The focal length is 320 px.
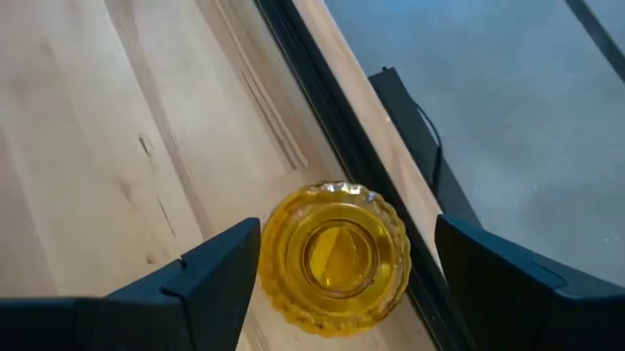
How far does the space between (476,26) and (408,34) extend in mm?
273

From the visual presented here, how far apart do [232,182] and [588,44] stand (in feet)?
5.227

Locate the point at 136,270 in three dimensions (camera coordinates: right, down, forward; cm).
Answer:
(-10.9, 5.6, 18.8)

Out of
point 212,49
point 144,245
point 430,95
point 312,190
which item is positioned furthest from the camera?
point 430,95

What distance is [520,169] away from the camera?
111.7 cm

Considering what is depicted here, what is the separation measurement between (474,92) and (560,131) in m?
0.345

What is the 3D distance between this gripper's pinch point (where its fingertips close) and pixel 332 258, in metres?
0.012

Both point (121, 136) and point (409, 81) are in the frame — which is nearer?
point (121, 136)

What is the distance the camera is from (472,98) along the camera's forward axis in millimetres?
1155

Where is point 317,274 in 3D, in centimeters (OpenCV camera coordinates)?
(0.0, 3.4, 11.0)

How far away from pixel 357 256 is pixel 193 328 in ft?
0.198

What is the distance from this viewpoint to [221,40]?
22.0 cm

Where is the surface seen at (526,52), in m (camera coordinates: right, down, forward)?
(0.798, -0.477, 1.205)

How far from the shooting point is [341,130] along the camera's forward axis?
20.2 centimetres

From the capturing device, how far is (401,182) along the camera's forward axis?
7.46 inches

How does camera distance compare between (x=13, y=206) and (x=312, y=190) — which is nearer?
(x=312, y=190)

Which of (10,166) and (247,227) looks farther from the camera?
(10,166)

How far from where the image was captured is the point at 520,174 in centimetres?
111.4

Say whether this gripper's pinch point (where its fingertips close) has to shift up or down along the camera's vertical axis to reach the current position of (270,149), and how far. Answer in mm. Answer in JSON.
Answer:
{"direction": "up", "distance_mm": 36}

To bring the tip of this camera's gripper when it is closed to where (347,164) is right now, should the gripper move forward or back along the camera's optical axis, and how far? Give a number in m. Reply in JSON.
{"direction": "forward", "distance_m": 0.092}

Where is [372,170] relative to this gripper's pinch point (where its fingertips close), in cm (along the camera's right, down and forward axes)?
(2.3, -2.2, 8.7)

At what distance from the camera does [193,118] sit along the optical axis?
20.8 centimetres

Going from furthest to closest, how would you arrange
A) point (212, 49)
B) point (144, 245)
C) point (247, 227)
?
point (212, 49) → point (144, 245) → point (247, 227)

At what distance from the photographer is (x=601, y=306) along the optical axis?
0.162 feet

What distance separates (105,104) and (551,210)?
4.300 feet

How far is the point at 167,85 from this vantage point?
0.695 feet

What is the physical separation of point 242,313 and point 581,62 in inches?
62.87
